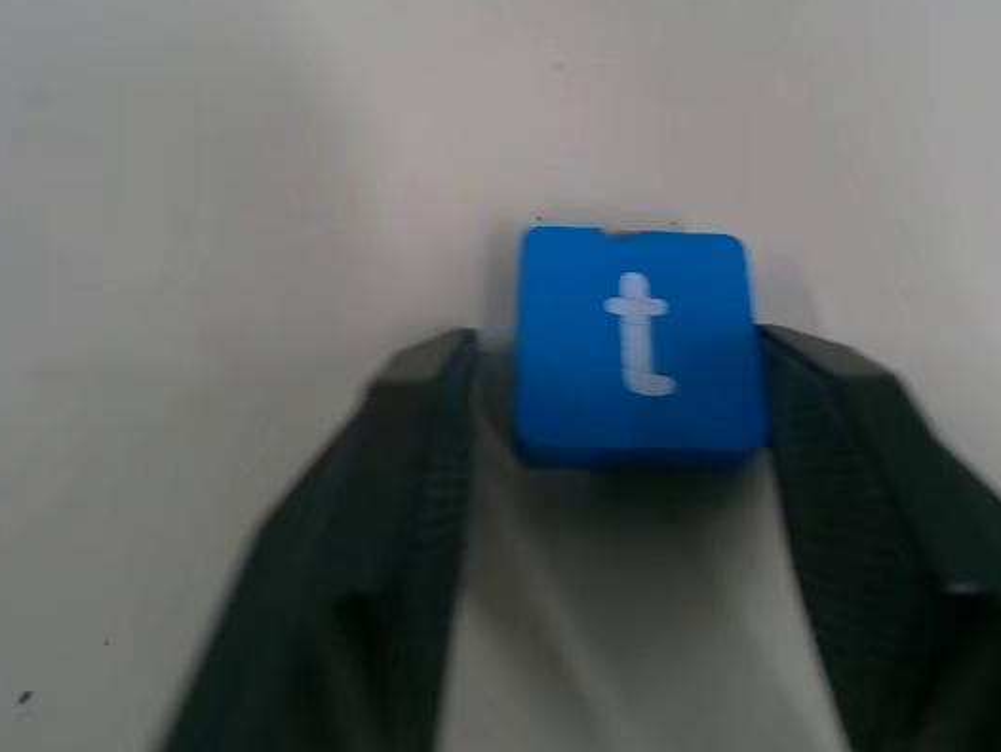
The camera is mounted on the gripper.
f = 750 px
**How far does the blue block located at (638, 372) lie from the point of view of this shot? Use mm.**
97

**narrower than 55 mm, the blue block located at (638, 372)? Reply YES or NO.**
YES

